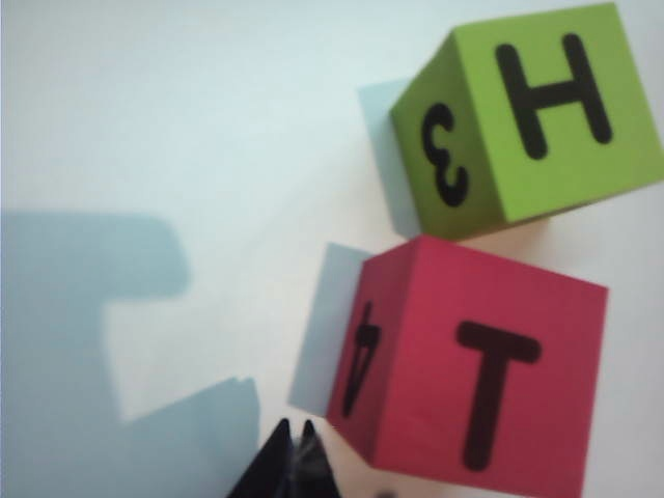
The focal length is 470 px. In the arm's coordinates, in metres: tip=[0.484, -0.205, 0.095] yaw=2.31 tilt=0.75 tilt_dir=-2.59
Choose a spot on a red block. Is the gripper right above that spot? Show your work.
Red block: pixel (464, 384)
Going straight down, the gripper lands at: (280, 411)
Gap right in the picture: about 0.036 m
Gap up in the picture: about 0.012 m
Picture right, in the arm's axes = (cos(yaw), sin(yaw)) = (cos(2.31), sin(2.31)) = (-0.674, 0.739)
Picture up, in the arm's axes = (-sin(yaw), cos(yaw)) = (-0.739, -0.674)
Move = gap right * picture right + gap up * picture up = 0.036 * (-0.674, 0.739) + 0.012 * (-0.739, -0.674) = (-0.033, 0.019) m
Target = tip + move = (0.484, -0.205) + (-0.033, 0.019) = (0.451, -0.186) m
Length of the move = sqrt((-0.033)^2 + 0.019^2) = 0.038 m
Lined up (within 0.02 m)? 0.038 >= 0.02, so no
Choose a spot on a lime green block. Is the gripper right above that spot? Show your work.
Lime green block: pixel (524, 123)
Going straight down, the gripper lands at: (280, 411)
Gap right in the picture: about 0.053 m
Gap up in the picture: about 0.073 m
Picture right, in the arm's axes = (cos(yaw), sin(yaw)) = (cos(2.31), sin(2.31)) = (-0.674, 0.739)
Picture up, in the arm's axes = (-sin(yaw), cos(yaw)) = (-0.739, -0.674)
Move = gap right * picture right + gap up * picture up = 0.053 * (-0.674, 0.739) + 0.073 * (-0.739, -0.674) = (-0.090, -0.010) m
Target = tip + move = (0.484, -0.205) + (-0.090, -0.010) = (0.394, -0.215) m
Length of the move = sqrt((-0.090)^2 + (-0.010)^2) = 0.091 m
Lined up (within 0.02 m)? 0.091 >= 0.02, so no
